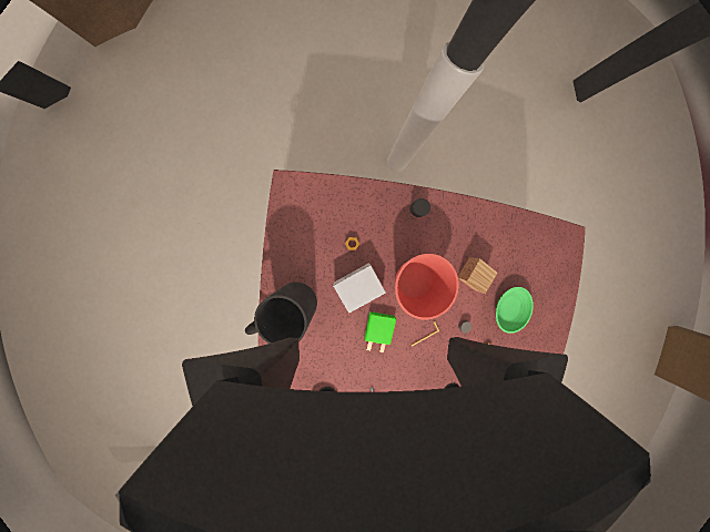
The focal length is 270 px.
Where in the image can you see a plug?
(379, 329)

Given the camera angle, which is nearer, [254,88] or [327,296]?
[327,296]

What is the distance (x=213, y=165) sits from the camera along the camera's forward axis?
113.4 centimetres

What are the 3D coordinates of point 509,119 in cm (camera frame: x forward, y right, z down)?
(114.6, 83.7, -79.5)

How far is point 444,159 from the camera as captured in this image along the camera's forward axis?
3.809 feet

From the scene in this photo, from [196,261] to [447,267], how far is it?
1213 millimetres

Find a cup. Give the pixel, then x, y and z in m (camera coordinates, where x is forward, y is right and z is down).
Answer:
[426, 286], at (0.430, 0.117, 0.033)

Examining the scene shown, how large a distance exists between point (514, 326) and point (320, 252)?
0.375m

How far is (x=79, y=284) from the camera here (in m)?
1.157

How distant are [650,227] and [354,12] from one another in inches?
105.03

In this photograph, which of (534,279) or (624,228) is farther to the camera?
(624,228)

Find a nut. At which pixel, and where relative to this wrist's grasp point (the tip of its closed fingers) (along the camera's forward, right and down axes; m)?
(355, 239), offset (0.288, -0.009, -0.081)

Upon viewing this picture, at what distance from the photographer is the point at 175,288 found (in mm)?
1181

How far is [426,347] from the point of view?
0.444 meters

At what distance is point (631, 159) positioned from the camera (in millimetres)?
1177

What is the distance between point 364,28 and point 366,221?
4.601 ft

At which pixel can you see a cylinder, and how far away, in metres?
(419, 207), 0.398 metres

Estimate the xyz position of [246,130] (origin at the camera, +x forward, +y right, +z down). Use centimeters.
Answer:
(112.4, -52.3, -65.7)

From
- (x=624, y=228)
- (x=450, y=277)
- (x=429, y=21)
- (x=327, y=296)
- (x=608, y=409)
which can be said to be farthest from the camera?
(x=608, y=409)

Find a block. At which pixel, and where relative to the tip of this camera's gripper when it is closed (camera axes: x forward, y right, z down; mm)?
(477, 275), offset (266, 182, -27)

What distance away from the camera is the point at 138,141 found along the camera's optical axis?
1.099 m

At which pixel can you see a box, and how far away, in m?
(358,287), 0.394 m

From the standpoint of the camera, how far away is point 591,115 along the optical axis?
1146 mm
